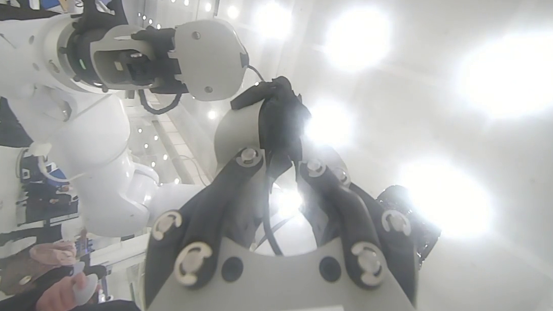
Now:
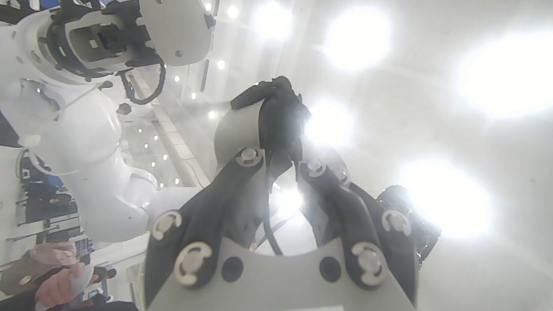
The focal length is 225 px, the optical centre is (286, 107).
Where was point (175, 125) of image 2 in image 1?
[174, 125]
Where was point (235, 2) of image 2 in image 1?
[235, 2]
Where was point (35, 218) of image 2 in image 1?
[35, 218]
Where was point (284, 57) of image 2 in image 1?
[284, 56]
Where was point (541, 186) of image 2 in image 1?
[541, 186]
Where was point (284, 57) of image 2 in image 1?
[284, 57]
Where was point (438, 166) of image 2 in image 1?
[438, 166]
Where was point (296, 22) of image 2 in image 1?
[296, 22]
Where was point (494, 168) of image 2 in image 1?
[494, 168]
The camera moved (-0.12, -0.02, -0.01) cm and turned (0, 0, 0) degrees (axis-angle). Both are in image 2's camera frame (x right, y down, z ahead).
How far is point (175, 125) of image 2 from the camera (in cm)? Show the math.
Same point in image 1: (174, 125)
Lens distortion: small
Corrected for the turn = (174, 125) rotated by (0, 0, 0) degrees = (174, 125)
Disparity in x = 174 - 175 = -1 px, too small to triangulate
Depth ≈ 706.5 cm
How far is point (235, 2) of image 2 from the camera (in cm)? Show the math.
Same point in image 1: (235, 2)
Lens distortion: small
Corrected for the turn = (235, 2) rotated by (0, 0, 0) degrees = (235, 2)
Disparity in x = 235 - 235 = 0 px, too small to triangulate
Depth ≈ 600.5 cm
